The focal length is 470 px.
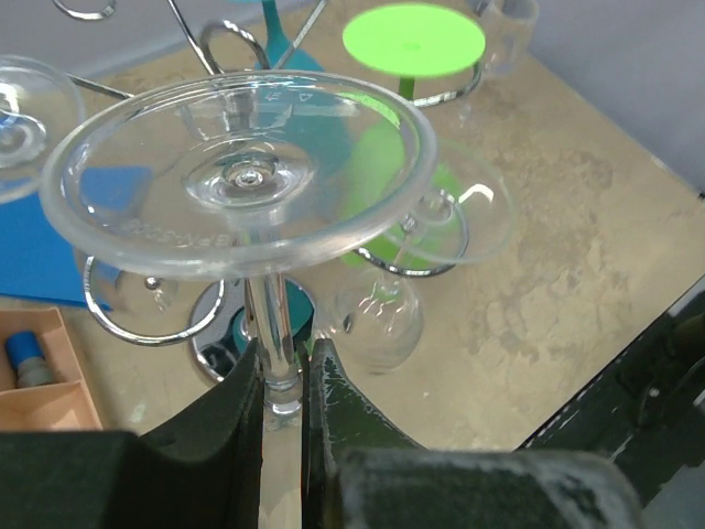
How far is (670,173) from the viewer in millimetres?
728

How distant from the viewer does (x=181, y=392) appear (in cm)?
46.8

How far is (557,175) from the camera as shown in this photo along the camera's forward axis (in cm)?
69.0

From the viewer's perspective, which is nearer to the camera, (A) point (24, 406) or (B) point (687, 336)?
(A) point (24, 406)

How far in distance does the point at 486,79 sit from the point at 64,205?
0.795 metres

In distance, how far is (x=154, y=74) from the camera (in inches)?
26.29

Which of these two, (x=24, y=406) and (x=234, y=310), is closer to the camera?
(x=24, y=406)

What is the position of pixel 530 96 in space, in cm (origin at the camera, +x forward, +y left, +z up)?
(76.4, -27.9, 26.5)

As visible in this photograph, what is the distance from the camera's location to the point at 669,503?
0.489 meters

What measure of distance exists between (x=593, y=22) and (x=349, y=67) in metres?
0.391

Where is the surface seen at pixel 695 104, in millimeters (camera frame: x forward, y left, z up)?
(710, -493, 231)

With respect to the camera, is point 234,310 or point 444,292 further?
point 444,292

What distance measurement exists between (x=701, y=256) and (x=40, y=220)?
0.840m

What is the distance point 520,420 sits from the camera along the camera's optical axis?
512mm

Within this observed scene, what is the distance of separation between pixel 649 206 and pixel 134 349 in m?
0.699

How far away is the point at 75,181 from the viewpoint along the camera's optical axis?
0.251ft

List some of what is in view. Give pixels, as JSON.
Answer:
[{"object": "wine glass rack", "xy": [138, 319]}, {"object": "clear wine glass", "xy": [240, 171]}]

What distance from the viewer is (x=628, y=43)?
74.0 centimetres
